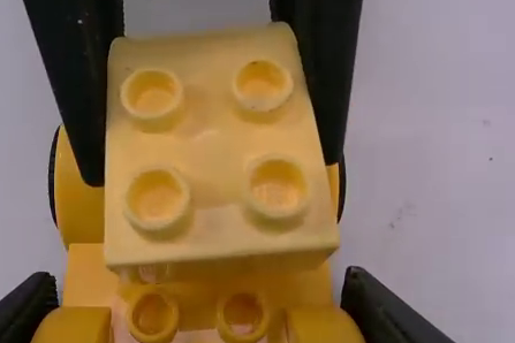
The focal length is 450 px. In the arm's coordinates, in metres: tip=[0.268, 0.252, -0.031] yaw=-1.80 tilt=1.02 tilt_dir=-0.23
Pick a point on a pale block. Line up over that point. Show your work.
Pale block: at (219, 153)
Spot straight below the gripper: (197, 296)
Gap right in the image ≈ 0.004 m
Gap up in the image ≈ 0.013 m
Image right, in the arm's axes = (cos(yaw), sin(yaw)) = (cos(-1.80), sin(-1.80)) = (-0.227, -0.974)
Image up, in the arm's axes = (-sin(yaw), cos(yaw)) = (0.974, -0.227)
Move = gap right * image right + gap up * image up = 0.004 * (-0.227, -0.974) + 0.013 * (0.974, -0.227) = (0.012, -0.007) m
New position = tip + move = (0.268, 0.252) + (0.012, -0.007) = (0.280, 0.245) m
Distance to move = sqrt(0.012^2 + (-0.007)^2) = 0.014 m
Lined up before the move (within 0.02 m)? 0.014 < 0.02, so yes
